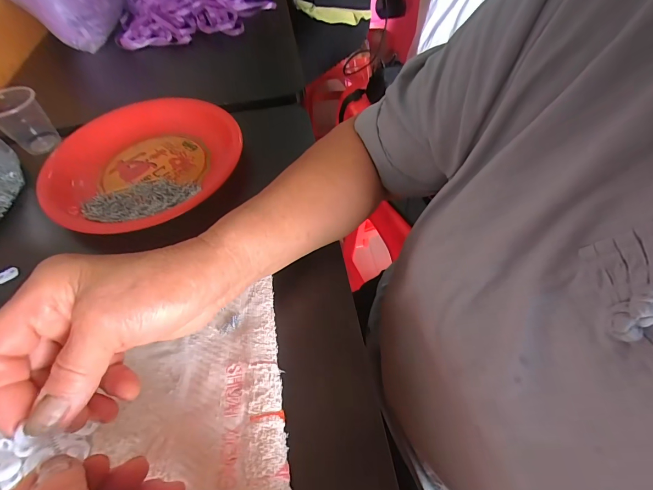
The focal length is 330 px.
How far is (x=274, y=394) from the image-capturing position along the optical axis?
0.797ft

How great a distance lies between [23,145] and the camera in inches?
17.26

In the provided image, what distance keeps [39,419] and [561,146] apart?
0.992 ft

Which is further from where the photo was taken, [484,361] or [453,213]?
[453,213]

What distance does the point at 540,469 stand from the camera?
0.177m

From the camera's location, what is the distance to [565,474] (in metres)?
0.168

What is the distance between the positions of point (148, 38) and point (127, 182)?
36.7 cm

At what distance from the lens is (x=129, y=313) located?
172 mm

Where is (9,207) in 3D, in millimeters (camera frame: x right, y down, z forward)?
(-365, -43, 382)

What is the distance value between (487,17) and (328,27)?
0.903 meters

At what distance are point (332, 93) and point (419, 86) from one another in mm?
1362

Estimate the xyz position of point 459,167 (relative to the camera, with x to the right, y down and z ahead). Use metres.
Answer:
(0.100, -0.058, 0.250)

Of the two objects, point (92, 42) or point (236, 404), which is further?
point (92, 42)

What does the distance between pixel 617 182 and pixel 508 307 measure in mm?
84

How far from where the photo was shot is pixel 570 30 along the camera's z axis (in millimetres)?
167

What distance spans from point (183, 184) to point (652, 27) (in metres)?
0.392

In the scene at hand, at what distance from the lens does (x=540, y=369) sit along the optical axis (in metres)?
0.181

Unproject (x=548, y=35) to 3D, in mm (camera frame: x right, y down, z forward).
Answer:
(117, -111, 175)

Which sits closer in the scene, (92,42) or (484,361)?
(484,361)

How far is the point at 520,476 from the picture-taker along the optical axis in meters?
0.186

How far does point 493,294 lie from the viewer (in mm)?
207

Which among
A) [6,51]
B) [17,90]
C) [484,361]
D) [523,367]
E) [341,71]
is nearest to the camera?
[523,367]

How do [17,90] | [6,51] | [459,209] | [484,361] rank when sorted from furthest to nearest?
[6,51] > [17,90] > [459,209] > [484,361]
